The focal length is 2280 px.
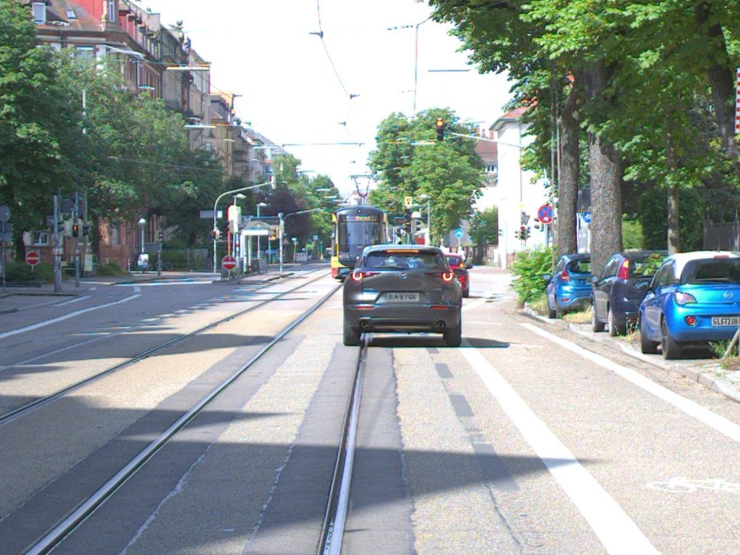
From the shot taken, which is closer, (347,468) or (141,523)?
(141,523)

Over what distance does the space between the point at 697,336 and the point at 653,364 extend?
1.07m

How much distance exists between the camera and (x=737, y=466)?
1635 cm

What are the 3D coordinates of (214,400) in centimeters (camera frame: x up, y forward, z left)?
(-120, 2231, 151)

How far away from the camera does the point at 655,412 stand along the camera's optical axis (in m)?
21.4

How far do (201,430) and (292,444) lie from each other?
5.62 feet

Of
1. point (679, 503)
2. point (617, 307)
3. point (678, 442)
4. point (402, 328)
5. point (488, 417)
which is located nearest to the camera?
point (679, 503)

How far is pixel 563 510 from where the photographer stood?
13248 mm

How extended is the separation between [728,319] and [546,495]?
16847 millimetres

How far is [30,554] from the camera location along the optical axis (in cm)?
1167

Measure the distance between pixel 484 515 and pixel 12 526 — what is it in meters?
2.64

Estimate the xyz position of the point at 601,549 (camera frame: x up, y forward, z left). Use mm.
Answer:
(-1380, 11612, -1184)

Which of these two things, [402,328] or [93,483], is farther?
[402,328]

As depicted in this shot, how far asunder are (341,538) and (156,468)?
13.0 feet

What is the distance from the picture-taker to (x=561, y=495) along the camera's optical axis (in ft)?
46.1

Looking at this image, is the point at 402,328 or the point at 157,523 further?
the point at 402,328

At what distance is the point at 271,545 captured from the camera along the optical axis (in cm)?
1179

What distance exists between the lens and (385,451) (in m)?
16.8

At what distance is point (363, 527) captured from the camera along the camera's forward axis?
12.4m

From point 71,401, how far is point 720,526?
10.9 m

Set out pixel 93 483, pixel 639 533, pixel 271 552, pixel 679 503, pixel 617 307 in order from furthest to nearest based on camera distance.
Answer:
pixel 617 307 > pixel 93 483 > pixel 679 503 > pixel 639 533 > pixel 271 552

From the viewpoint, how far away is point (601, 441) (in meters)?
18.1

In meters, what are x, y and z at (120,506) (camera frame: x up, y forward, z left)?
(-1.38, 13.90, 1.51)
